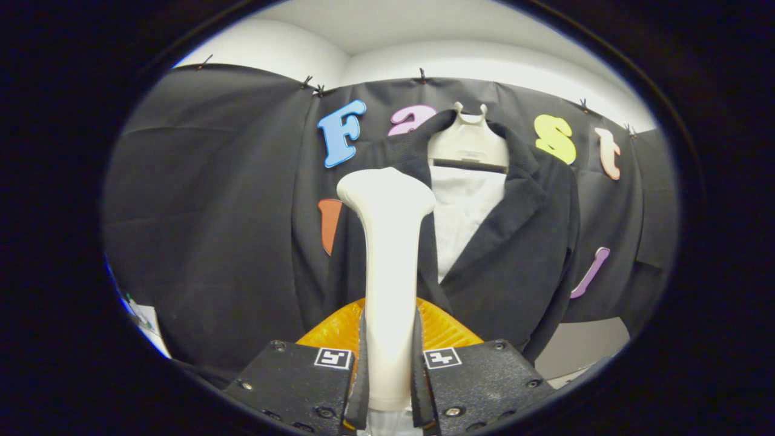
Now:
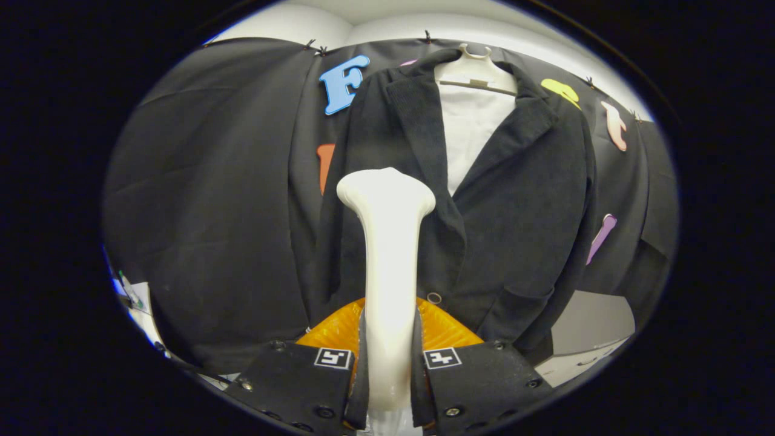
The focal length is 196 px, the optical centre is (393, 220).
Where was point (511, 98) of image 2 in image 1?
[501, 179]
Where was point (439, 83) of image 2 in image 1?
[432, 165]
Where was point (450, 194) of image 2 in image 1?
[439, 280]
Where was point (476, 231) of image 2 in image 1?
[459, 309]
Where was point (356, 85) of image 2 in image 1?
[353, 136]
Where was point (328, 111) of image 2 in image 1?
[327, 164]
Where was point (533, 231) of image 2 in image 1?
[508, 307]
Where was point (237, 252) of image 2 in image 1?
[244, 296]
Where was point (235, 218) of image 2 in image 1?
[241, 266]
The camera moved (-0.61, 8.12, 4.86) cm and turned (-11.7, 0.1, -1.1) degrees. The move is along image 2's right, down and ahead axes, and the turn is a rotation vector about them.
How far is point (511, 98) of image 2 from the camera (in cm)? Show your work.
Same point in image 1: (501, 179)
Lens distortion: too large to triangulate
Depth ≈ 17.5 cm
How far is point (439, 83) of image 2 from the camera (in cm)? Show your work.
Same point in image 1: (432, 165)
Lens distortion: too large to triangulate
Depth ≈ 21.2 cm
